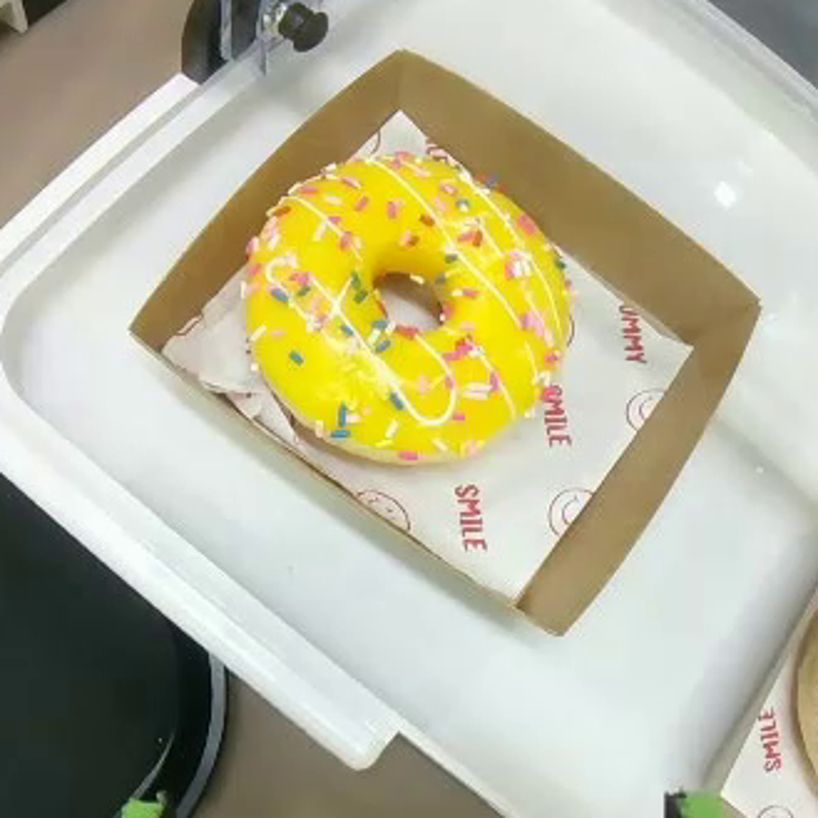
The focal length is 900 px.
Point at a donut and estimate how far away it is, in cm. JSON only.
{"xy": [381, 389], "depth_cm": 23.1}
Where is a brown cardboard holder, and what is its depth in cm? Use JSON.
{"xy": [647, 259], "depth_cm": 27.0}
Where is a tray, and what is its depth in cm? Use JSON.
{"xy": [570, 732], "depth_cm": 25.7}
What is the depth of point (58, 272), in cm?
24.5
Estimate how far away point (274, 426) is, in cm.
24.6
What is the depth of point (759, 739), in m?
0.26
